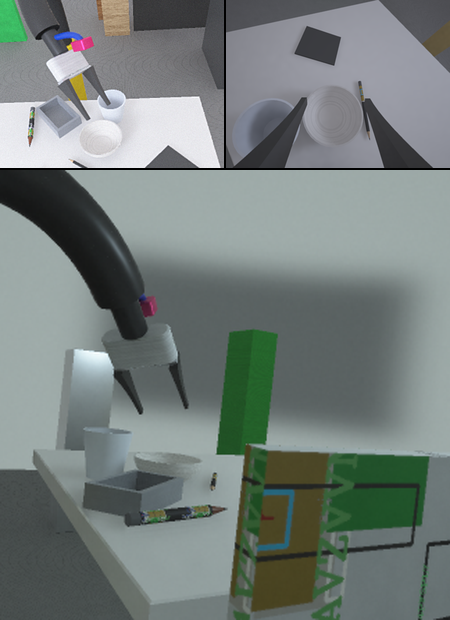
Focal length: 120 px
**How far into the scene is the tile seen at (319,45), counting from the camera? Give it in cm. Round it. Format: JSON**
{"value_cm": 34}

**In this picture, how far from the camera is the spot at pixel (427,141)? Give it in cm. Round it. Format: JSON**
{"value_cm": 30}

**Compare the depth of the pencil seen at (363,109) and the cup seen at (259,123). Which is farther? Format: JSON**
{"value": "pencil"}

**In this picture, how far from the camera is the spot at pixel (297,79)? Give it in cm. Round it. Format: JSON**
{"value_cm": 28}

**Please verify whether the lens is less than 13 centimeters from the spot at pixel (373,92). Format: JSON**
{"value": false}

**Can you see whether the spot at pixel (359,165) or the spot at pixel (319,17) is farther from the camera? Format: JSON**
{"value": "spot at pixel (319,17)"}

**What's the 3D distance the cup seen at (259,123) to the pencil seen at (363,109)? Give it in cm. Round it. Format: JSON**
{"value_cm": 21}

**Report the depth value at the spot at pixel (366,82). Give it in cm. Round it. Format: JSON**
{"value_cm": 33}

